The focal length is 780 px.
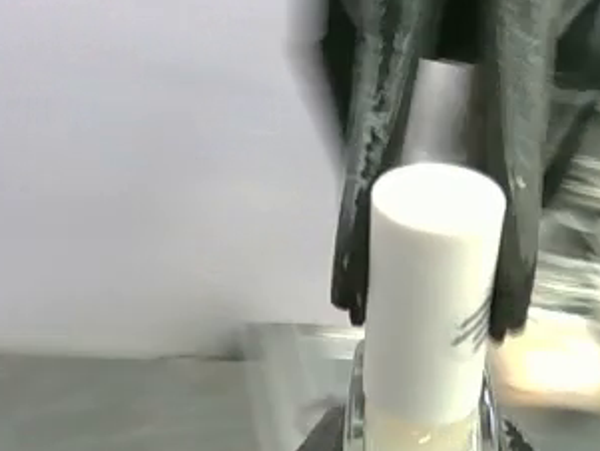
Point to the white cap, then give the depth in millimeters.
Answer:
[435, 290], 93 millimeters

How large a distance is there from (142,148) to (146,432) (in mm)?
255

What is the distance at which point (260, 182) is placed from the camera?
2.577 ft

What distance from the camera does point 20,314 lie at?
80.1 centimetres

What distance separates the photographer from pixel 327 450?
11.7 centimetres

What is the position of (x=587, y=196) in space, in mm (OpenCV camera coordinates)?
(518, -55, 1371)

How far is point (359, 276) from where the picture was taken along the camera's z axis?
10.3cm

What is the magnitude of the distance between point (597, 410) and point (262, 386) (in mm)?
390

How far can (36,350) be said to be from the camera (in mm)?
818

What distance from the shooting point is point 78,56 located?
0.695 m

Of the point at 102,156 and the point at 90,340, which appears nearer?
the point at 102,156

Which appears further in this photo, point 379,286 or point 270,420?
point 270,420

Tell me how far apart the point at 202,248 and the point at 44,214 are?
0.477 ft

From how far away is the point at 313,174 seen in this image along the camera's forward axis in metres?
0.792

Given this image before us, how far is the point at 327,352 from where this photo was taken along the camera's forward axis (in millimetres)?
863

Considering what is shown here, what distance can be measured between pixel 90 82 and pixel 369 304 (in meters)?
0.646

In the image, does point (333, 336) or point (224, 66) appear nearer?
point (224, 66)

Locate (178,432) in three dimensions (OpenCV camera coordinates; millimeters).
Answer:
(-111, 190, 727)
